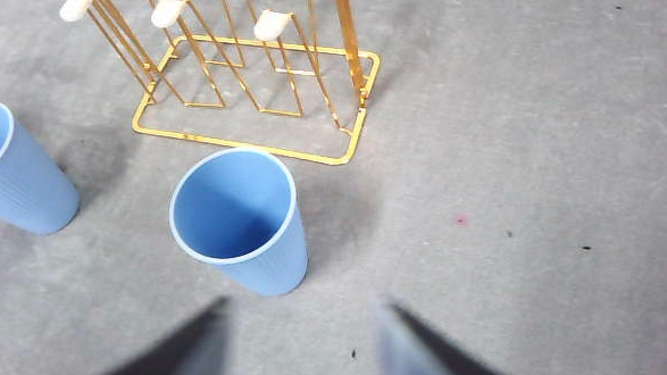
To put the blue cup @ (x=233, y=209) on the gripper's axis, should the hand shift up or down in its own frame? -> down
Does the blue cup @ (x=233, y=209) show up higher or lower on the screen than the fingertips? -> higher
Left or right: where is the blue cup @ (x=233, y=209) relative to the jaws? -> left
